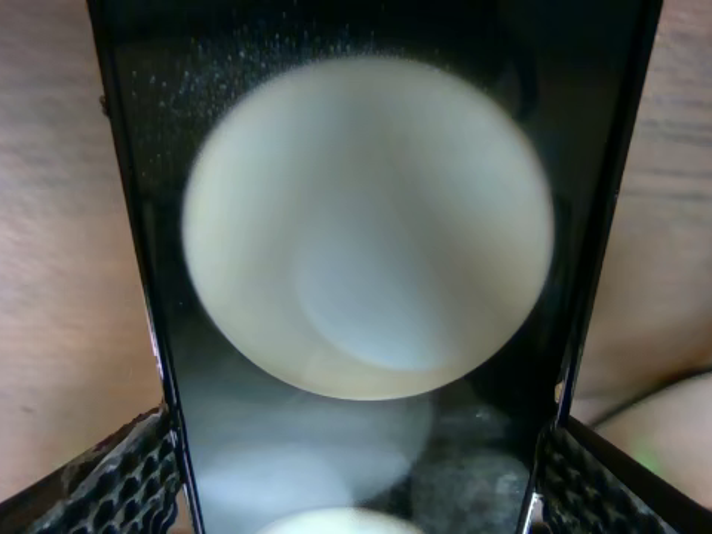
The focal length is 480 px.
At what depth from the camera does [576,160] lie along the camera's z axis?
0.229 ft

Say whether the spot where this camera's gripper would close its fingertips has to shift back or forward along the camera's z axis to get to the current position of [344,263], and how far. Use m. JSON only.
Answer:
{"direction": "back", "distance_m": 0.021}

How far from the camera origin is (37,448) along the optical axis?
245 millimetres

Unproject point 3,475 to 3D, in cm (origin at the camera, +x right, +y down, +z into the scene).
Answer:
(-18.9, 11.2, 26.2)

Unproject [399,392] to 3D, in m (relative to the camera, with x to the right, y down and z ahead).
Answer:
(0.008, 0.022, 0.083)

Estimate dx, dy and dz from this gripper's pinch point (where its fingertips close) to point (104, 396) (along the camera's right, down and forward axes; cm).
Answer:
(-11.3, 2.4, 12.0)

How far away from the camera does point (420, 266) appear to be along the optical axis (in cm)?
7.4

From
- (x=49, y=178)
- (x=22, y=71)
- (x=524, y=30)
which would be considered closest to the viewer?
(x=524, y=30)

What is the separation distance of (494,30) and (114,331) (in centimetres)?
17.5

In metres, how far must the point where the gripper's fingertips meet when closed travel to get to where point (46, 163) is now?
0.116

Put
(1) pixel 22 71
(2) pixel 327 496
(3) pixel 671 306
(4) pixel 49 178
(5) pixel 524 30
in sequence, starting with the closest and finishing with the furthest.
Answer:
(5) pixel 524 30 < (2) pixel 327 496 < (1) pixel 22 71 < (4) pixel 49 178 < (3) pixel 671 306

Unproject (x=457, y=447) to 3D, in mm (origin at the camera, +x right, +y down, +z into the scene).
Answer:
(19, 34, 90)

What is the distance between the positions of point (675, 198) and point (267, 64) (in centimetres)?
14.6

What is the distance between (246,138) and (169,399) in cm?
5.0

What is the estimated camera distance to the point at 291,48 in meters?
0.064

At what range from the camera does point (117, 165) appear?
0.453 feet

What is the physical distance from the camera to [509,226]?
72mm

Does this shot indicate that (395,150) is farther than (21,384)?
No

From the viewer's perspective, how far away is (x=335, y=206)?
7.1 centimetres

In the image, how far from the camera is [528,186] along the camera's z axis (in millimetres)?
70

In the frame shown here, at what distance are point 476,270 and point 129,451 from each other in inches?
2.40

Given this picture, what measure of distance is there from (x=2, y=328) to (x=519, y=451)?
7.36 inches

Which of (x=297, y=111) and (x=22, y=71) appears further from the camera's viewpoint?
(x=22, y=71)

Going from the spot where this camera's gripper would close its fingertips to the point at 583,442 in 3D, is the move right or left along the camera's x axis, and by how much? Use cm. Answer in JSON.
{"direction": "right", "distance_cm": 3.7}

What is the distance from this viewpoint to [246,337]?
0.080 m

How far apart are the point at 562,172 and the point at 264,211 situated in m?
0.044

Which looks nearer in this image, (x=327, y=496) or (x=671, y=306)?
(x=327, y=496)
